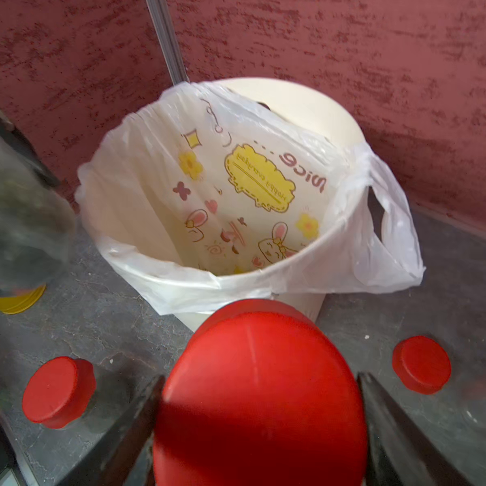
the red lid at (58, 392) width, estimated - 7cm
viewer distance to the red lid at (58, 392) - 31cm
